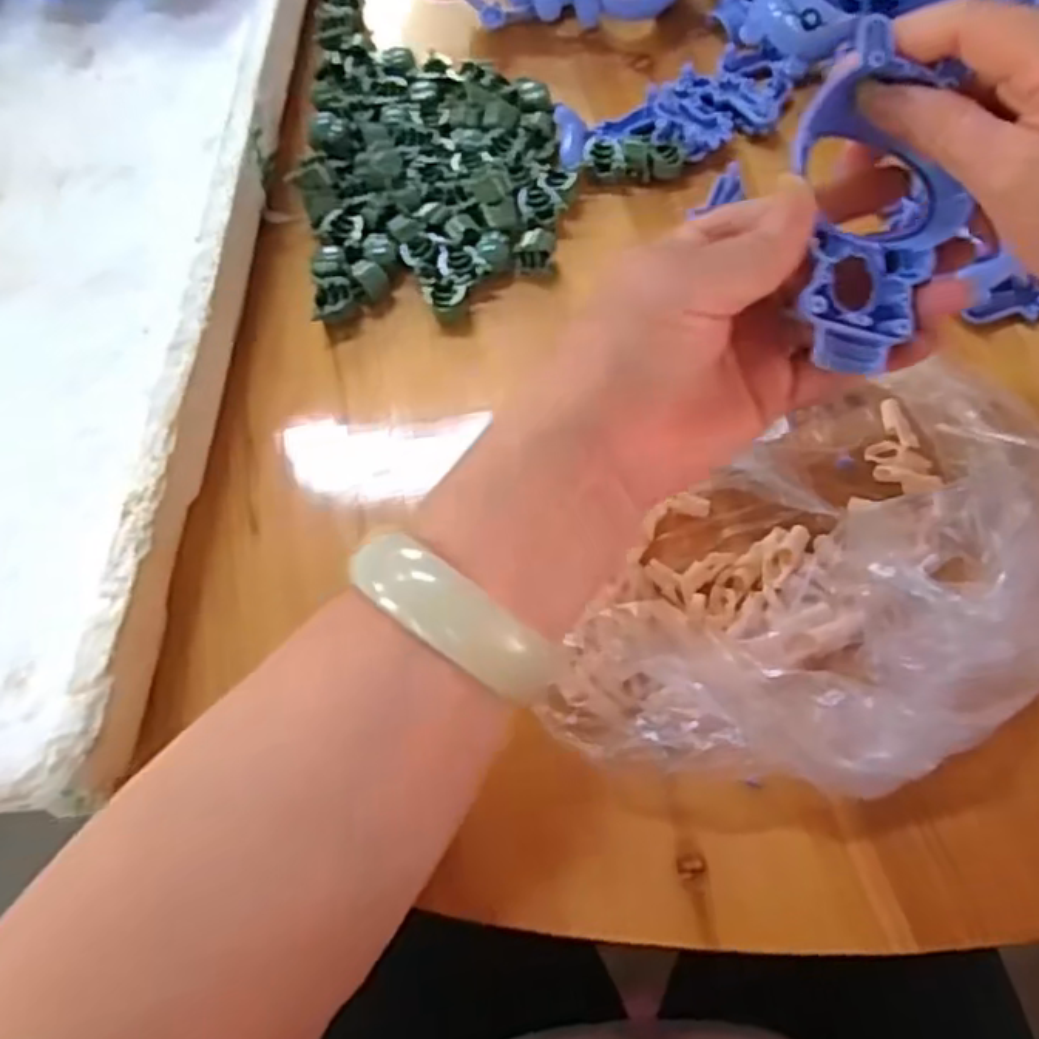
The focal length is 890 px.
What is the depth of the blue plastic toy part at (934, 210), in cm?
27.3
